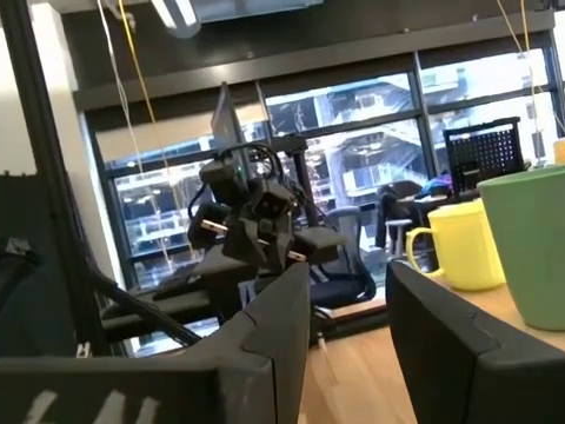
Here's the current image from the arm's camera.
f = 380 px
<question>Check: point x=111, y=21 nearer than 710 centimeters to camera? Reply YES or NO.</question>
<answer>YES.</answer>
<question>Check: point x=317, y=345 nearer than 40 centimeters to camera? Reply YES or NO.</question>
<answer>NO.</answer>
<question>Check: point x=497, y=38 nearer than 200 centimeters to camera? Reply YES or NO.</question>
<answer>NO.</answer>
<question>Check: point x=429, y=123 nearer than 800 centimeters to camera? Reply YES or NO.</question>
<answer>YES.</answer>
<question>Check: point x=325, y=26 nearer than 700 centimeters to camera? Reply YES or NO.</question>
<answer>YES.</answer>
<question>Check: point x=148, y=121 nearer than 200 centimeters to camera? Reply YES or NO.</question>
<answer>NO.</answer>
